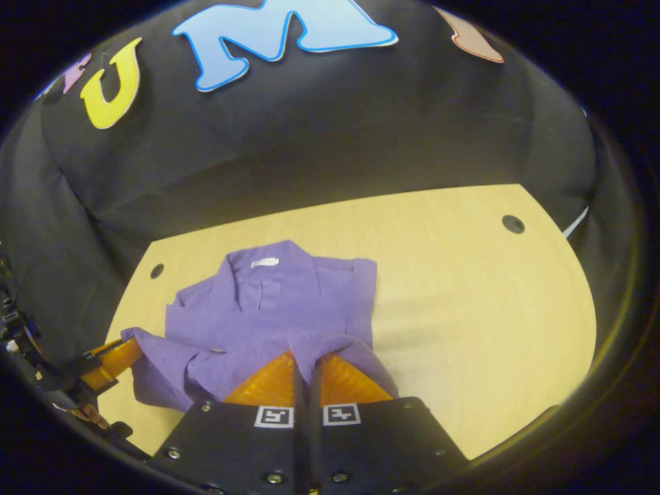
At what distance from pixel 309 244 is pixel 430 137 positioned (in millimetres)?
351

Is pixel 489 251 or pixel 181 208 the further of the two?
pixel 181 208

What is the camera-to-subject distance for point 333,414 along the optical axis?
6.0cm

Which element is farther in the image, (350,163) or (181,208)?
(181,208)

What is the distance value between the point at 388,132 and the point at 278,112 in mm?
206

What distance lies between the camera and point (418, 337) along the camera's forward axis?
0.841 ft

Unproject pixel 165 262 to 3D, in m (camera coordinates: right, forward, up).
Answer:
(-0.467, 0.502, -0.046)

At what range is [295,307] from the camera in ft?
1.026

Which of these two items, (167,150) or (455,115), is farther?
(167,150)

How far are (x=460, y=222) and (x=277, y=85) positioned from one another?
17.37 inches

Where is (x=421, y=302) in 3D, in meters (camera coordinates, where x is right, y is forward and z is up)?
(0.135, 0.293, -0.088)

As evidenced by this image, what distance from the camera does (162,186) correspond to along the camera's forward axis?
1.451 ft

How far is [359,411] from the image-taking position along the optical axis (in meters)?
0.061

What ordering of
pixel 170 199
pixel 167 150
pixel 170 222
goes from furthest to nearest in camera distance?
pixel 170 222 > pixel 170 199 > pixel 167 150

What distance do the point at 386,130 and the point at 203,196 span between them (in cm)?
45.6

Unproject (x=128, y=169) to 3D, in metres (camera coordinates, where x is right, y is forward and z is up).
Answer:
(-0.538, 0.375, 0.253)

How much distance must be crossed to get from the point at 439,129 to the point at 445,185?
0.162 meters

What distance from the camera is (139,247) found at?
646 millimetres

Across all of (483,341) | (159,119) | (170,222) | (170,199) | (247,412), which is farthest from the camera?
(170,222)

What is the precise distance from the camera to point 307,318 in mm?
295

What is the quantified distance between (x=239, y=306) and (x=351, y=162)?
1.240ft

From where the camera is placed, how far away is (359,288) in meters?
0.300

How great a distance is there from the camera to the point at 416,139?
36.5cm
